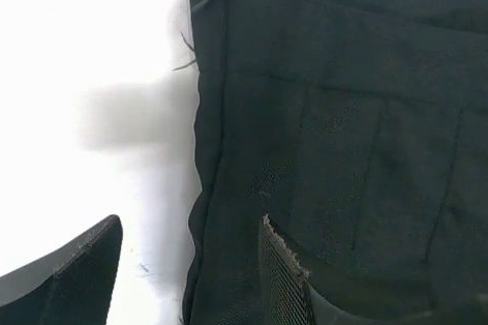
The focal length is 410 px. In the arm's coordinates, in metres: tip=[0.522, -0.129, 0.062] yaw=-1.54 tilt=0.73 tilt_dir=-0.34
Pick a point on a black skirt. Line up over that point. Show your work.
Black skirt: pixel (365, 114)
Spot straight below the gripper: (162, 194)
Offset right in the image ~ 0.100 m
Offset up in the image ~ 0.037 m
Image right, in the arm's axes = (cos(yaw), sin(yaw)) = (cos(-1.54), sin(-1.54)) = (0.031, -1.000)
Image up, in the arm's axes = (-sin(yaw), cos(yaw)) = (1.000, 0.031)
Move = offset right * image right + offset up * image up = 0.100 * (0.031, -1.000) + 0.037 * (1.000, 0.031) = (0.040, -0.099) m
Goal = tip + move = (0.522, -0.129) + (0.040, -0.099) = (0.562, -0.228) m
Distance to move = sqrt(0.040**2 + (-0.099)**2) = 0.107 m
Already lined up (within 0.02 m)? 0.107 >= 0.02, so no
